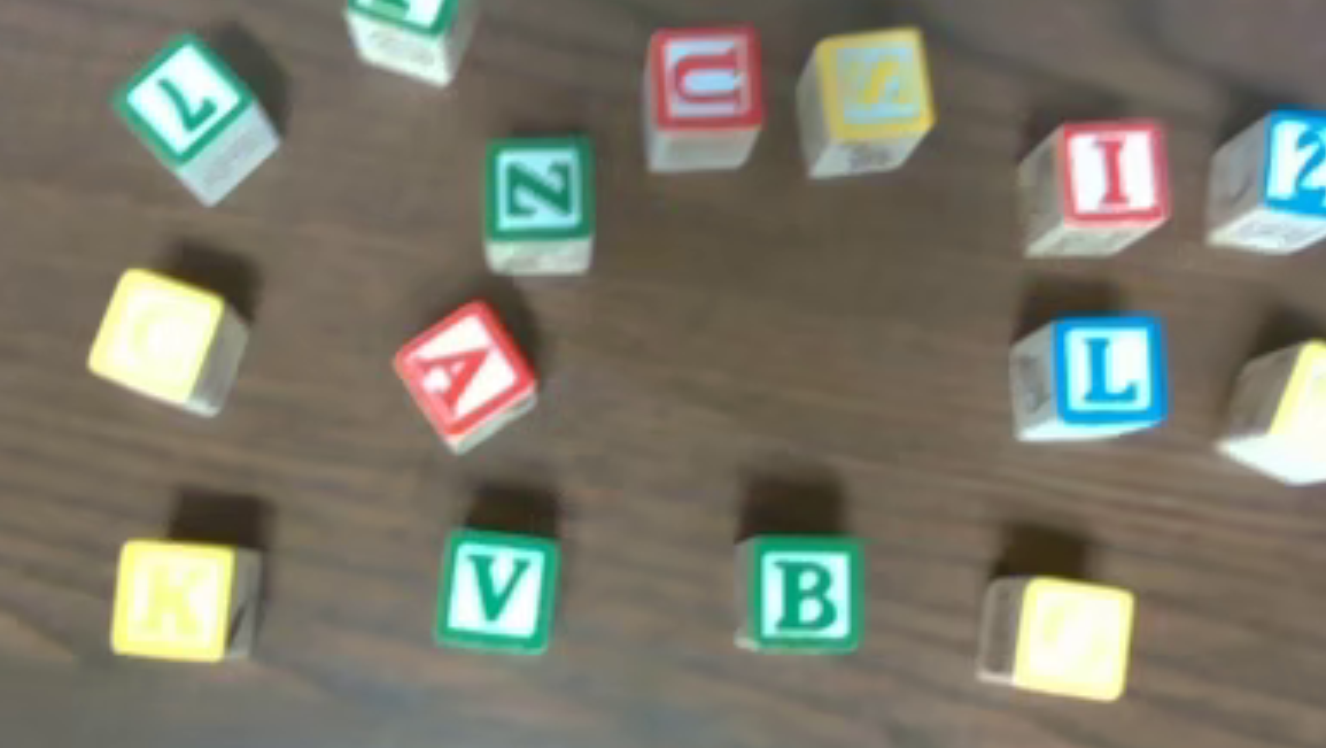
If this photo were mirrored left-to-right, would the yellow cube at 1055,622 appear on the right or left of the yellow block at 167,315?
[A] left [B] right
Answer:
[A]
Gust hitting the small wooden cube at 191,108 on its outward-facing side: would it move left or right in the photo?
[A] left [B] right
Answer:
[B]
Shove the yellow block at 167,315 toward the red-lettered cube at 466,370: does it go right or left in this picture?
[A] right [B] left
Answer:
[A]
With the origin at the red-lettered cube at 466,370 and x increasing to the right in the image, is the yellow cube at 1055,622's x coordinate positive or negative?
[A] negative [B] positive
Answer:
[B]
Reading the photo as a north-up map, which of the yellow block at 167,315 or the yellow cube at 1055,622 would you reach first when walking in from its northern edge?
[A] the yellow block [B] the yellow cube
Answer:
[A]
